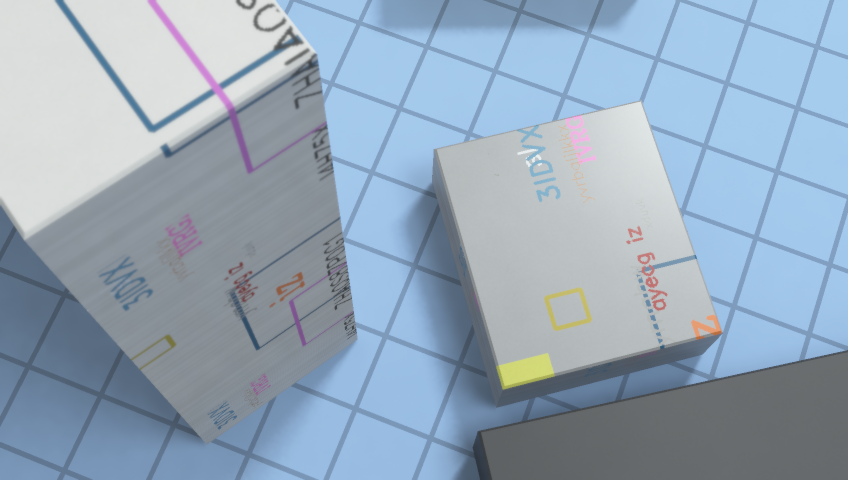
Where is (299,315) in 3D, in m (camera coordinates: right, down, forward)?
(-0.036, 0.022, 0.354)

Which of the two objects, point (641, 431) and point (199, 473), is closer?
point (641, 431)

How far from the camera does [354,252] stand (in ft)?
1.420

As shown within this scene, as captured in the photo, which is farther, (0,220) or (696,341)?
(0,220)

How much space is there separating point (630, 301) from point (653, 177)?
4.4 centimetres

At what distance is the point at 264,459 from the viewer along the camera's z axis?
409mm

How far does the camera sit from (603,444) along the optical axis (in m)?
0.380

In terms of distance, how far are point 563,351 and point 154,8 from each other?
20.4cm

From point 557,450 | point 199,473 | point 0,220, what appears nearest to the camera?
point 557,450

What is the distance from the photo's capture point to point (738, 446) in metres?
0.380

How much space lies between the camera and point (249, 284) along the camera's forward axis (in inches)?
12.01

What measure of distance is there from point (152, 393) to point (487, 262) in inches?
4.78

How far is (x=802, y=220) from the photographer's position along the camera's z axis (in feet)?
1.441

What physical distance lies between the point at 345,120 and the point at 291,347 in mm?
106

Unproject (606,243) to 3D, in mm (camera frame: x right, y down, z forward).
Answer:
(60, 1, 403)

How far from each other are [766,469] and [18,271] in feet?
0.846

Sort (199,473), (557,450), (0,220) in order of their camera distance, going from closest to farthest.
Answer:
(557,450), (199,473), (0,220)

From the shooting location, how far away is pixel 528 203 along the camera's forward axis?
407mm

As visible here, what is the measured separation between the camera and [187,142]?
8.70 inches

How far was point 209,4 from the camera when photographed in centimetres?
22.7

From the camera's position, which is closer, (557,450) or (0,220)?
(557,450)

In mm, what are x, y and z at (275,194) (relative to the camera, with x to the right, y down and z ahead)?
(-32, -10, 268)

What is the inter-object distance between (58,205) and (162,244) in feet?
0.129
